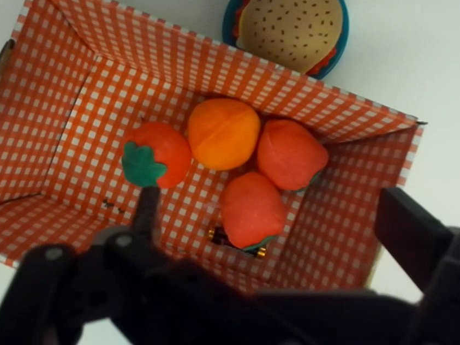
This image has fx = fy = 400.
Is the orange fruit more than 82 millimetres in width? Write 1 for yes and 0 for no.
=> 0
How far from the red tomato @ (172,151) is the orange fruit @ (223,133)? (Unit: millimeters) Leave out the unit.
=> 41
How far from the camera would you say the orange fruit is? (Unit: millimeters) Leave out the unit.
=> 301
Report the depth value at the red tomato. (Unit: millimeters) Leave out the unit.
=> 295
